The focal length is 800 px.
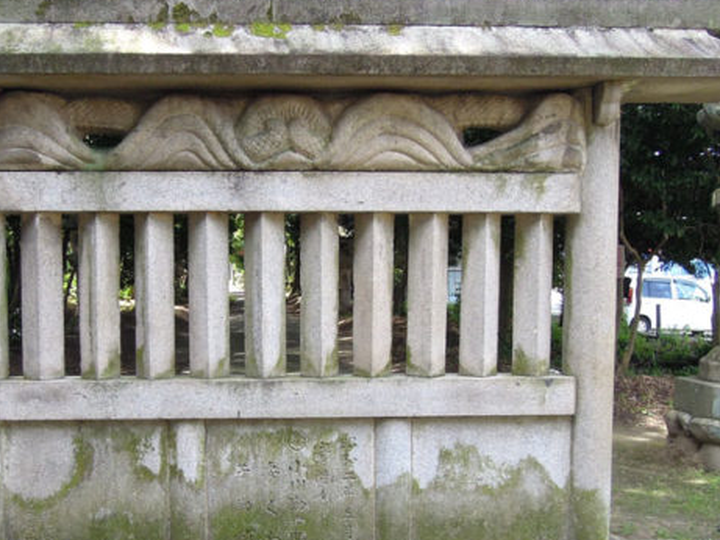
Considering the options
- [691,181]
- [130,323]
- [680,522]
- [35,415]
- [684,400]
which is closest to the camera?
[35,415]

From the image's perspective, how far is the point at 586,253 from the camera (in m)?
3.82

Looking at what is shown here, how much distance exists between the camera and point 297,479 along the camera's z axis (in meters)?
3.69

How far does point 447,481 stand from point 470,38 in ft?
6.66

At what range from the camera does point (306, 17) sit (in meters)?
3.68

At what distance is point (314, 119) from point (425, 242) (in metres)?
0.78

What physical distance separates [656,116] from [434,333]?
7.65 meters

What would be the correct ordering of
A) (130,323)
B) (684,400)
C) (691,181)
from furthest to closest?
(130,323) → (691,181) → (684,400)

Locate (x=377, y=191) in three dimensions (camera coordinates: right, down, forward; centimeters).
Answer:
(7, -36, 373)

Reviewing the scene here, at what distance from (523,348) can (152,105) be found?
2.09 m

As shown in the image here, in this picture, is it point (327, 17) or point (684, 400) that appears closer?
point (327, 17)

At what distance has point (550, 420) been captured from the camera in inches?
151

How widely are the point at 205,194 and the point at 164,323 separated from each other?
63 centimetres

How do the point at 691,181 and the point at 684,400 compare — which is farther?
the point at 691,181

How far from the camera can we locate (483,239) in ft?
12.7

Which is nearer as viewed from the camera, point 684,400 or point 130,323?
point 684,400

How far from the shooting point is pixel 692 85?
3.89 meters

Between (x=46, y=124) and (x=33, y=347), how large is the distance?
1.01m

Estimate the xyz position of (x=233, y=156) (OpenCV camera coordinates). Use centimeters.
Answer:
(-58, -51, 365)

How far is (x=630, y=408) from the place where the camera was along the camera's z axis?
986 centimetres

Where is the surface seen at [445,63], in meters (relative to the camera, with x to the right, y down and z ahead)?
(0.36, -0.87, 3.50)

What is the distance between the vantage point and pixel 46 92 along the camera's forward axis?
357cm

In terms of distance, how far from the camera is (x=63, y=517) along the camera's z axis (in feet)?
11.6
